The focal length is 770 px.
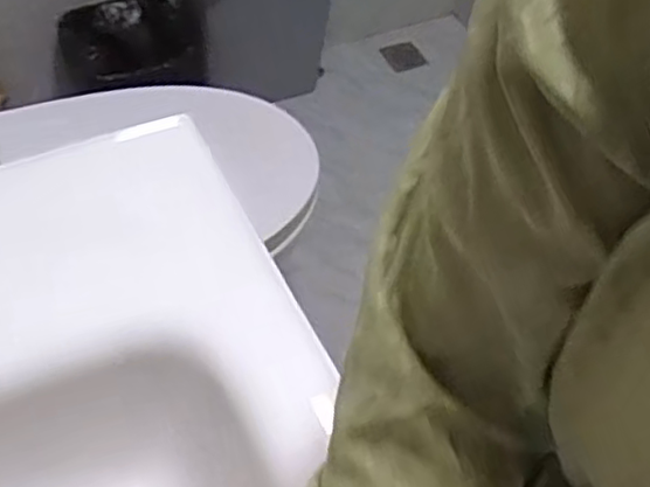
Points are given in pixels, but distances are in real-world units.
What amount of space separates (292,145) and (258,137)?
2.22 inches

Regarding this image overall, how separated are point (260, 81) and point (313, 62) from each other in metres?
0.168

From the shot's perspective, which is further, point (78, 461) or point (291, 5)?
point (291, 5)

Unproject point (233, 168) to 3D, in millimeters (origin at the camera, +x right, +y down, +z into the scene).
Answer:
(-146, -119, 1207)

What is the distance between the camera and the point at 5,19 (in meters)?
1.513

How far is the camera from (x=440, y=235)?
29.8 centimetres

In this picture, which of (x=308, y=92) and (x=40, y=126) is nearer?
(x=40, y=126)

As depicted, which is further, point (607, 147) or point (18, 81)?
point (18, 81)

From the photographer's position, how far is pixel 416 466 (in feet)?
1.058

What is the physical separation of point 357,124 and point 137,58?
0.673 meters

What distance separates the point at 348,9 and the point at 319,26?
9.0 cm

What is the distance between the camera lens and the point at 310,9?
68.14 inches

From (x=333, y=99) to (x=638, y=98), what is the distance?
69.27 inches

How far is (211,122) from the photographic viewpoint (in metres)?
1.190

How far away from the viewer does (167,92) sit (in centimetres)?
118.2

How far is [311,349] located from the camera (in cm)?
52.2

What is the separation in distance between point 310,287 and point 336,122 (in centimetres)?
54.3

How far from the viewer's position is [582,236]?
10.14 inches

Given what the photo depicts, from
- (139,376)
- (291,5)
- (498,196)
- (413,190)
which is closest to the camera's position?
(498,196)

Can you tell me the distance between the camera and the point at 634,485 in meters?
0.275

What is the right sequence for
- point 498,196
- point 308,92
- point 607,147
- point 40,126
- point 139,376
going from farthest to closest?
point 308,92 → point 40,126 → point 139,376 → point 498,196 → point 607,147

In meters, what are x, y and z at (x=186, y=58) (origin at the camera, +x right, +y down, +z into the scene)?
(-0.291, -0.389, 1.584)

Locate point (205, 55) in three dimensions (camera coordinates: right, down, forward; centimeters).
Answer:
(-25.6, -40.2, 161.1)
